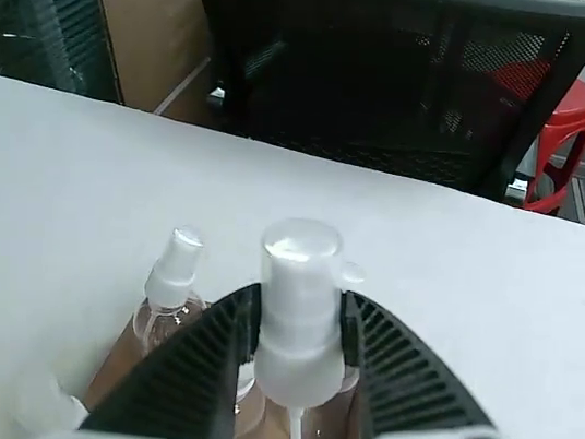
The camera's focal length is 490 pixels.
(1) the camera and the surface at <143, 60> less than 70 cm apart?
Solution: no
(2) Depth estimate for the surface at <424, 175>, please. Tell me briefly.
Solution: Maybe 69.2 cm.
(3) Could you figure out which of the surface at <92, 46> and the surface at <582, 365> is farther away? Tell me briefly.
Solution: The more distant is the surface at <92, 46>.
(4) Camera distance of the surface at <516, 179>? Tell me briefly.
Solution: Depth: 69.9 cm.
